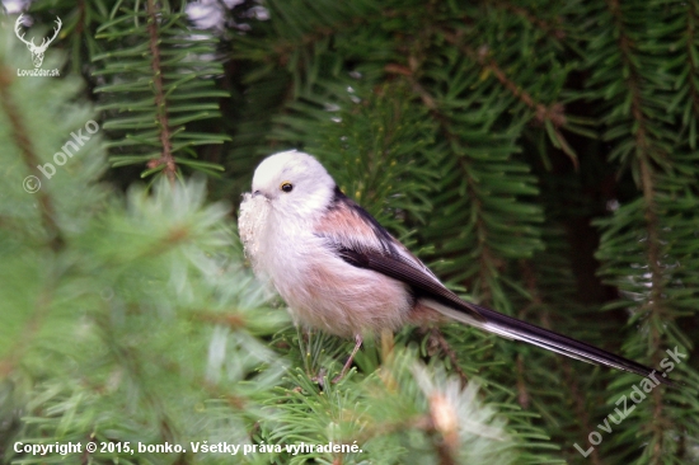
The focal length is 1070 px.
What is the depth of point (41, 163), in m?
0.185
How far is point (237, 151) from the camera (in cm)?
33.8
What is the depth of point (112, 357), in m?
0.192
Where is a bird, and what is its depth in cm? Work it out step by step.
Position in the image: (361, 268)
Opposite edges: (239, 211), (670, 383)
Size in the image = √((670 − 239)² + (383 − 211)²) = 464 px
True size ≈ 14.3 cm
Distance from the camera = focal length × true size / size in the image = 1070 × 14.3 / 464 = 33.0 cm
